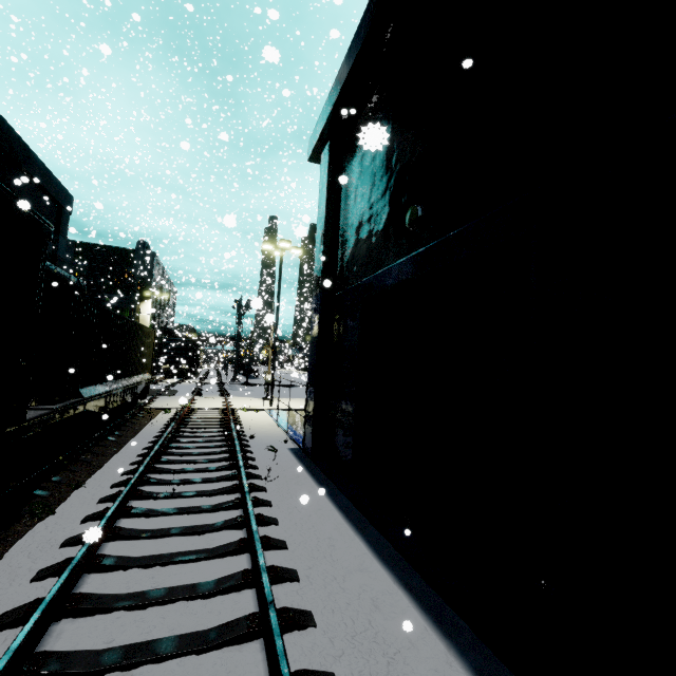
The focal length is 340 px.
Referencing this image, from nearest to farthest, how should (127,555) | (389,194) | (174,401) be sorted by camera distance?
(127,555), (389,194), (174,401)

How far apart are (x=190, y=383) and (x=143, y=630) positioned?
115ft

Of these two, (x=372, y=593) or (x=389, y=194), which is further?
(x=389, y=194)

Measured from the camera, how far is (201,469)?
8.15 metres

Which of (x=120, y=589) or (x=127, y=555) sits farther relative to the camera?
(x=127, y=555)

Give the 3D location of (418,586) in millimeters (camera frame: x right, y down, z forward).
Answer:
(1062, 3269, 4441)

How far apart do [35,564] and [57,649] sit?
1825 mm

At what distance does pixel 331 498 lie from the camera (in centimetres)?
725

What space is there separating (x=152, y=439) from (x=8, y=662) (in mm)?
9008

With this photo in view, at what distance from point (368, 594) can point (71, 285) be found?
18289 mm

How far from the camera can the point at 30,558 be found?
4508mm

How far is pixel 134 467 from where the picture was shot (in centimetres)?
816

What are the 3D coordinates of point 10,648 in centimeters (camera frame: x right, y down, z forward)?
(-266, 252, 274)

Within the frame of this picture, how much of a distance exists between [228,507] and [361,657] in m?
3.63

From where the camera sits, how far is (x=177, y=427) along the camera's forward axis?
12.8 meters

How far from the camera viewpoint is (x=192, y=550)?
470 centimetres

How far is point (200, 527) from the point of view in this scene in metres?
5.35

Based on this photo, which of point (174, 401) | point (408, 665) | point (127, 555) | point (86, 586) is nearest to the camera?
point (408, 665)

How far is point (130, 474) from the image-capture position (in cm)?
761

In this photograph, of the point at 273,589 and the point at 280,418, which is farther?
the point at 280,418

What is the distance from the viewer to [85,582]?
3979mm

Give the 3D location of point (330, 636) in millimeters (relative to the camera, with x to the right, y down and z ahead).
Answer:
(-80, 3000, 3398)

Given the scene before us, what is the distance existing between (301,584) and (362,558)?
121 cm
